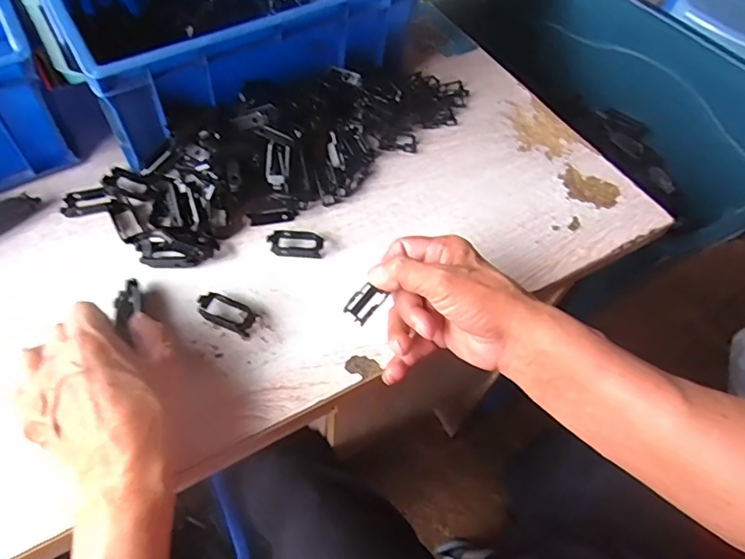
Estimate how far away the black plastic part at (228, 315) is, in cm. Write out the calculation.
Edges: (197, 298), (253, 325)
Actual size ~ 5.1 cm
Size in pixels = sqrt((253 - 197)**2 + (325 - 298)**2) = 62 px
Focal length ~ 520 px
Distance from the camera = focal length * actual size / size in pixels = 520 * 5.1 / 62 = 42.8 cm
